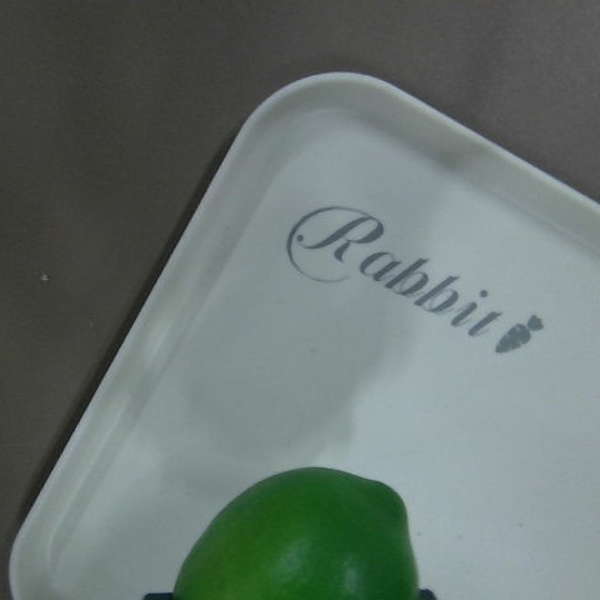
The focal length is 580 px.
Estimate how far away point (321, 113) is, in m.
0.190
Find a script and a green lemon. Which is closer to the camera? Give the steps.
Script: at (409, 285), depth ≈ 19.7 cm
Green lemon: at (296, 541), depth ≈ 12.9 cm
Depths: 12.9 < 19.7
Answer: green lemon
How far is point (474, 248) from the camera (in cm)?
19.4
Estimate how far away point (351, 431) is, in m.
0.204
